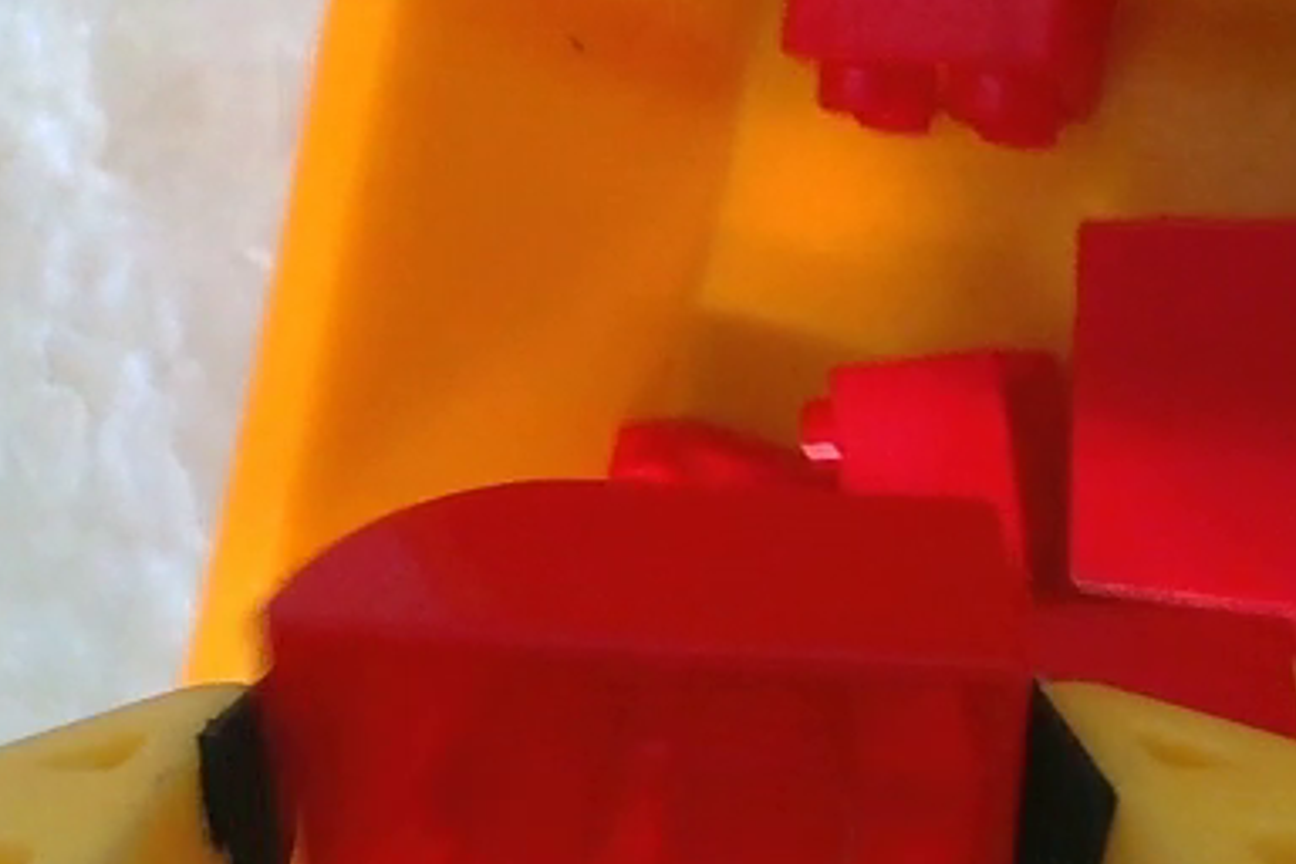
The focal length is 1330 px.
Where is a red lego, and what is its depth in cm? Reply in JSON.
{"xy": [636, 639], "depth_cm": 8.1}
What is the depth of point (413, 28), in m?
0.128
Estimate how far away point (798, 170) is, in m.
0.187
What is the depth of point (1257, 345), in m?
0.129
